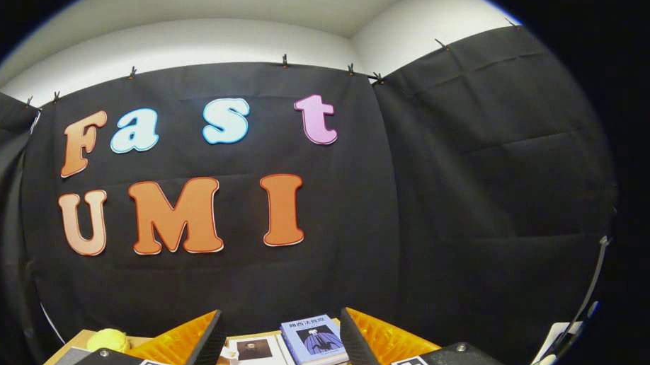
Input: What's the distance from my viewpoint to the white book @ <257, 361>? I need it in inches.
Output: 16.8 in
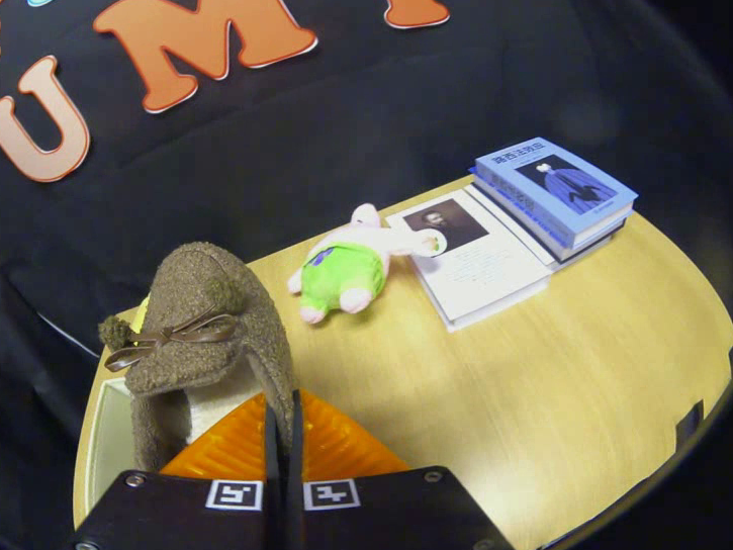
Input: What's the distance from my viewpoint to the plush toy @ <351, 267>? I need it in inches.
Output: 16.6 in
